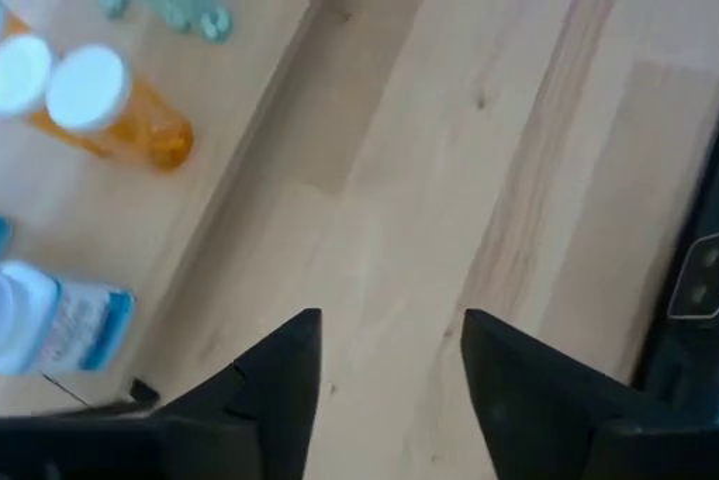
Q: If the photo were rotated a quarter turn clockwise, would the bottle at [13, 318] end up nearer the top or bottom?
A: top
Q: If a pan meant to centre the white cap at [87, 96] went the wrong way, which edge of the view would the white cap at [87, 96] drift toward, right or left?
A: left
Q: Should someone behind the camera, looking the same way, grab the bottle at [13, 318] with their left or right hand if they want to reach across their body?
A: right
